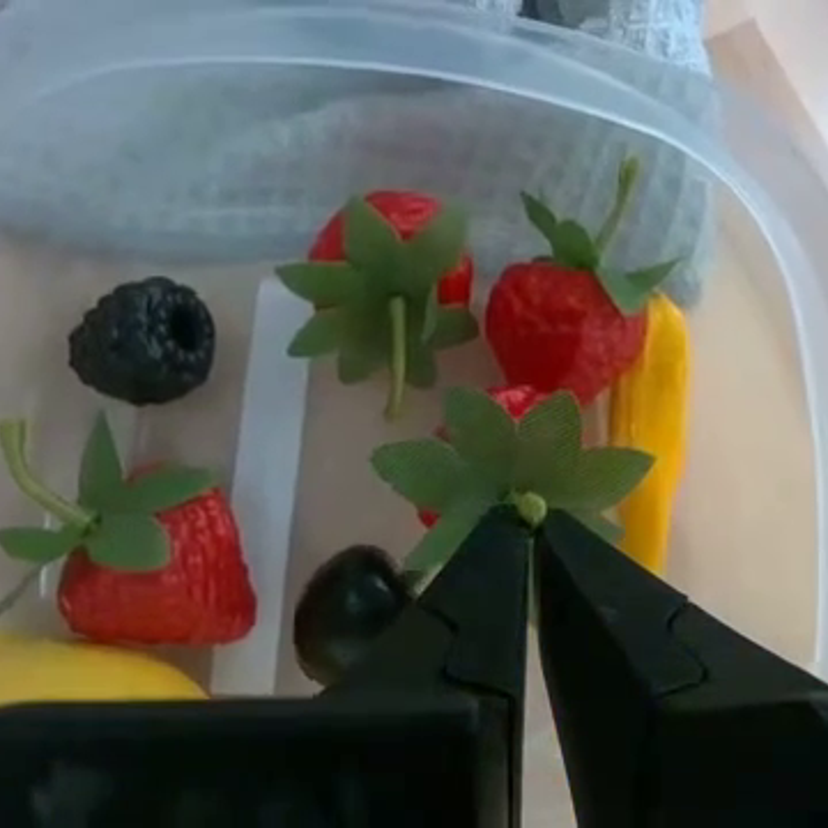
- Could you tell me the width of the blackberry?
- Around 2.6 cm, I'd say.
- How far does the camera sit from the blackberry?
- Around 13.1 cm.
